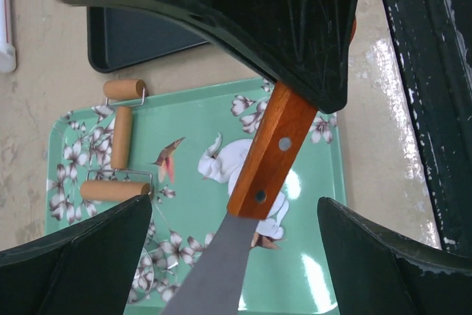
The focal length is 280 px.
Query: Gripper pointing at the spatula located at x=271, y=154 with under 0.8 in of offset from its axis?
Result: no
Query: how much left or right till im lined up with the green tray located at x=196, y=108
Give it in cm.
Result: left: 6.6 cm
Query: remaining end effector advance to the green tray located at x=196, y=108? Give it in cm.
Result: roughly 24.5 cm
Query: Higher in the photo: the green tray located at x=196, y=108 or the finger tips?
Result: the green tray located at x=196, y=108
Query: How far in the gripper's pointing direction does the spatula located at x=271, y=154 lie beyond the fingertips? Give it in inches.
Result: roughly 0.5 in
